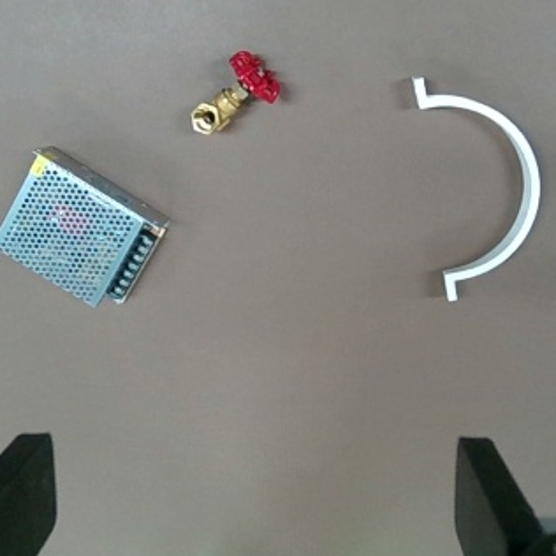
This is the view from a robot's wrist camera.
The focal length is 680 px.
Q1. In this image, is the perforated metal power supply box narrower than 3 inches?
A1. nope

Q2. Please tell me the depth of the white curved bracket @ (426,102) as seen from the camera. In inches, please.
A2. 22.7 inches.

